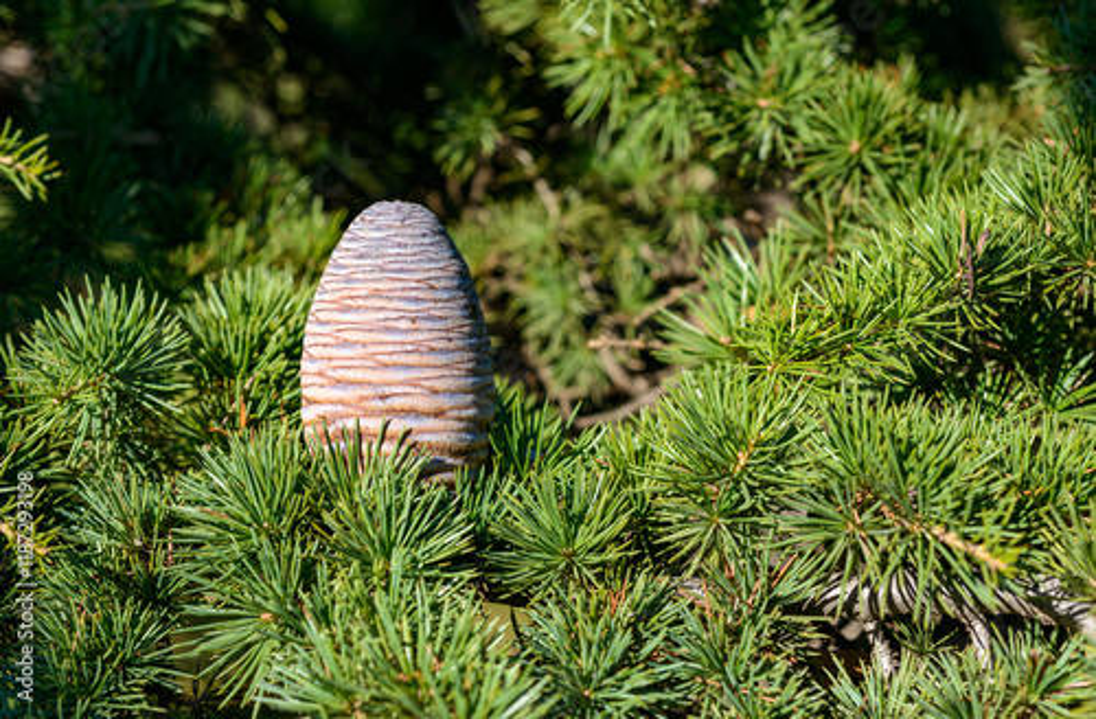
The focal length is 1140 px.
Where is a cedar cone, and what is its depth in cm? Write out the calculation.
Pixel: (400, 340)
Edge pixels: (369, 207), (435, 476)
Apparent span = √((435 - 369)² + (476 - 207)²) = 277 px
Actual span ≈ 7.7 cm
Depth = focal length · actual span / apparent span = 1140 · 7.7 / 277 = 31.7 cm
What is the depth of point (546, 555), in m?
0.30
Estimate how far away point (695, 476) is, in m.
0.30
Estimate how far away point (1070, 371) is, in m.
0.35
